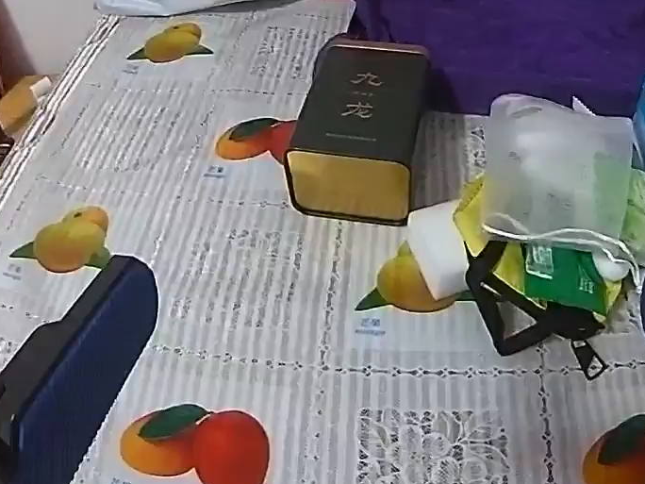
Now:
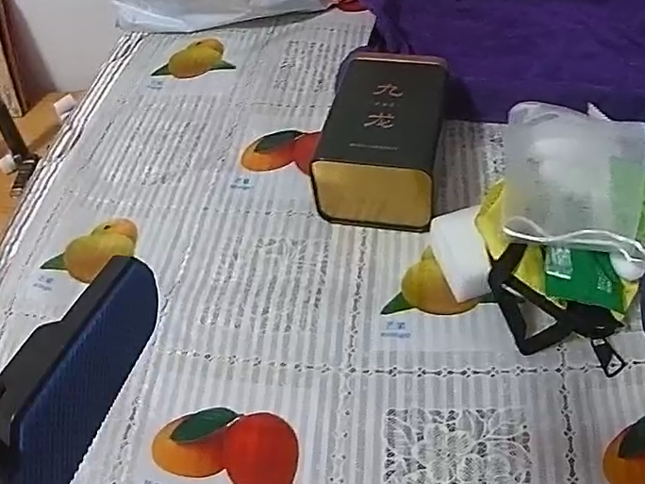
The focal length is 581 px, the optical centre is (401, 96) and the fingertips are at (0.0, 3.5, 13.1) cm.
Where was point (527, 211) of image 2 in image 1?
[508, 207]
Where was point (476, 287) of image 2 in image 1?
[454, 284]
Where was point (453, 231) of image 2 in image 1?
[430, 226]
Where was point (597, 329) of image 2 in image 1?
[578, 331]
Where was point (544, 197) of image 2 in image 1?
[526, 193]
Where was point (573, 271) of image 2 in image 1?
[555, 270]
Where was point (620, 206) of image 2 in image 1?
[604, 204]
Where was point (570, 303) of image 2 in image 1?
[551, 303]
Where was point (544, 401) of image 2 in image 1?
[522, 403]
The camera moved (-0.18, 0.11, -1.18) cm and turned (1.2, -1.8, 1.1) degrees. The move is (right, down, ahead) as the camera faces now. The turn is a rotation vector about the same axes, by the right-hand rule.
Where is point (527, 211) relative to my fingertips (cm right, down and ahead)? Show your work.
Match in image 1: (508, 207)
Lens distortion: small
With the camera's turn undone = (508, 207) rotated by (-1.2, 1.8, -1.1) degrees = (530, 218)
Shift in y = 218 - 211 = 7 px, too small to triangulate
Depth ≈ 32.3 cm
Right of the camera ≈ 7.2 cm
Down from the camera ≈ 6.6 cm
From the fingertips = (right, down, depth) - fingertips = (7.2, 6.6, 32.3) - (0.0, 3.5, 13.1) = (7.2, 3.1, 19.2) cm
If I closed now, would that point be between the fingertips? no
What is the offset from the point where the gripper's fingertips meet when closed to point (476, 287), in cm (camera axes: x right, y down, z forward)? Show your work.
Match in image 1: (454, 284)
Lens distortion: too large to triangulate
Depth ≈ 34.2 cm
Right of the camera ≈ 4.6 cm
Down from the camera ≈ 11.8 cm
From the fingertips = (right, down, depth) - fingertips = (4.6, 11.8, 34.2) - (0.0, 3.5, 13.1) = (4.6, 8.3, 21.1) cm
If I closed now, would that point be between the fingertips? no
